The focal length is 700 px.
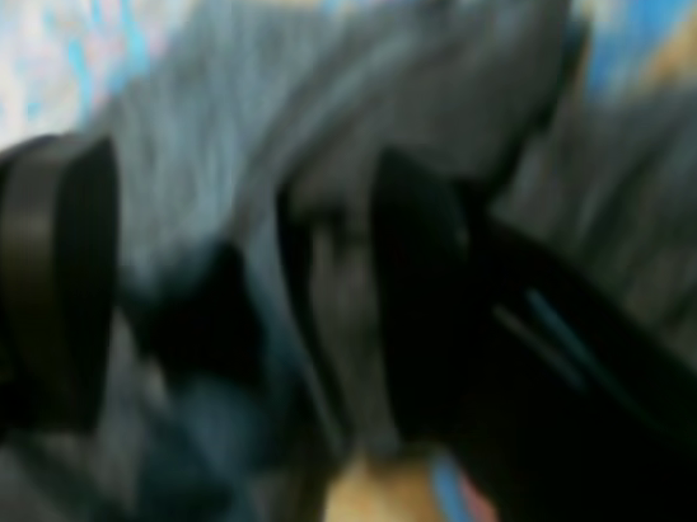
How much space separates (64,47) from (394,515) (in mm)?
171

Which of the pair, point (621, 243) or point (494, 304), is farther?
point (621, 243)

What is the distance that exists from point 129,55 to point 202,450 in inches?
5.22

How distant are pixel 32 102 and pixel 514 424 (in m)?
0.179

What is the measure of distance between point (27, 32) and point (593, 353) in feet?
0.696

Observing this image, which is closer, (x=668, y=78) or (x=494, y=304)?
(x=494, y=304)

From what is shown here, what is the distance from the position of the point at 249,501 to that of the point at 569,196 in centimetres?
8.4

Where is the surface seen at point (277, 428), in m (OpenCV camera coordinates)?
(-0.014, 0.031, 0.131)

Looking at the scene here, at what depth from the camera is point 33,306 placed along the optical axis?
0.266 feet

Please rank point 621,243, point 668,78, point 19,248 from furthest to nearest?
point 668,78
point 621,243
point 19,248

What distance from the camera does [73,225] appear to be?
0.087 m

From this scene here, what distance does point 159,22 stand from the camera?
8.27 inches

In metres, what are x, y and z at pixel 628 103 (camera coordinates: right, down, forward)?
(0.056, -0.032, 0.152)

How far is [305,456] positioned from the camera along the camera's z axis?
136mm

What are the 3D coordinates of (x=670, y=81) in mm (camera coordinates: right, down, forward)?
(74, -42, 176)

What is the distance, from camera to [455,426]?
0.096 meters

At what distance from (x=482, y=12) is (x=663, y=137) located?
0.165ft

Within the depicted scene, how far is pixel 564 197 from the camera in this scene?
0.138 metres

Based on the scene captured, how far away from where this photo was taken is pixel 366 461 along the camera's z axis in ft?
0.461

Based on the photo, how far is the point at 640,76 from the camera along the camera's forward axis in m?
0.179

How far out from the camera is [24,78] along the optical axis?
0.207 meters

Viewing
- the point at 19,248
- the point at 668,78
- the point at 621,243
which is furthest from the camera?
the point at 668,78
